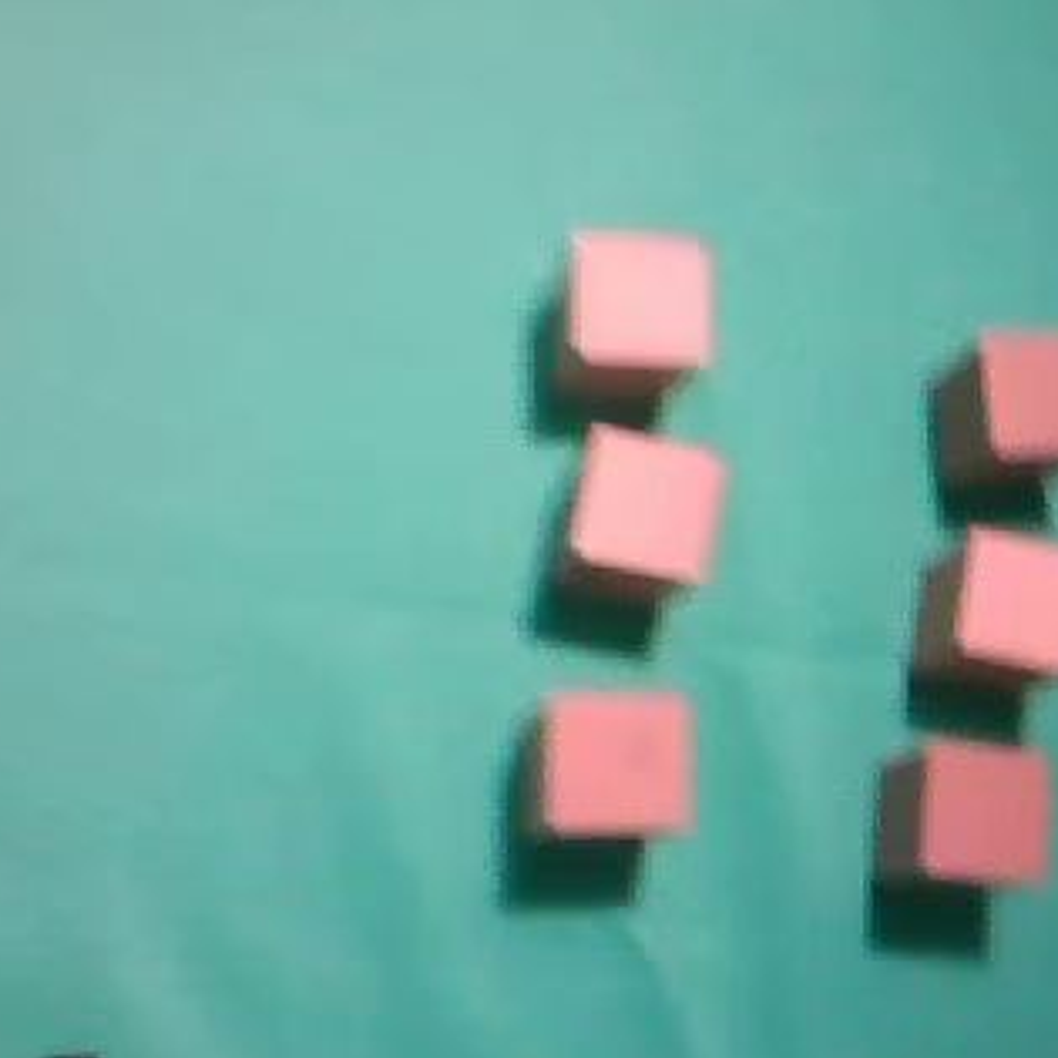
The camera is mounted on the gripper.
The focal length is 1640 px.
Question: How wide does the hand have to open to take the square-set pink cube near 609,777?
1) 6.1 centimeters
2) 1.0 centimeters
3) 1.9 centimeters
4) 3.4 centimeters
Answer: 4) 3.4 centimeters

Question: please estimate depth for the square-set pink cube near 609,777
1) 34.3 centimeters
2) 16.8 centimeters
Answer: 1) 34.3 centimeters

